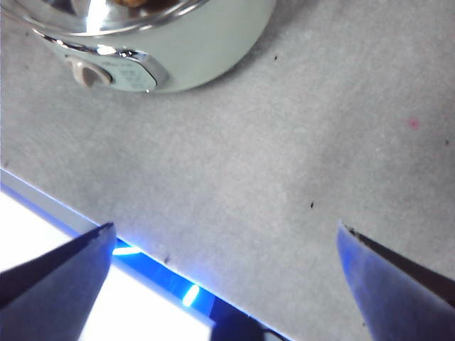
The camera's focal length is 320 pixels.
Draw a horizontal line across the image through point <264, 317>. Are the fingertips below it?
no
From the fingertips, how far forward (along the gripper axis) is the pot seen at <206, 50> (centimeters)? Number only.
18.2
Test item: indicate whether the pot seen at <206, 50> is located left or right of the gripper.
left
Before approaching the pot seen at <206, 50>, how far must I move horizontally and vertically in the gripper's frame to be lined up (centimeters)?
2.3 left, 6.8 up
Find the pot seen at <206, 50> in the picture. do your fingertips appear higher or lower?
lower
